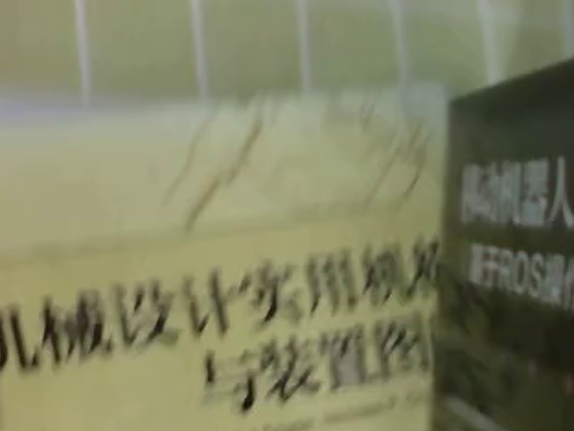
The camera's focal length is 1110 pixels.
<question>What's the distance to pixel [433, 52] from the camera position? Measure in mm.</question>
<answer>434</answer>
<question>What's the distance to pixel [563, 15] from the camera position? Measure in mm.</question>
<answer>468</answer>
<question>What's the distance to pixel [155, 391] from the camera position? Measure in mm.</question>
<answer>289</answer>
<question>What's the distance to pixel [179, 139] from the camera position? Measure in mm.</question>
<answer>307</answer>
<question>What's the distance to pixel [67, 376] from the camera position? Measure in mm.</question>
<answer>281</answer>
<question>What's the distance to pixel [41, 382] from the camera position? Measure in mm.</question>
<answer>279</answer>
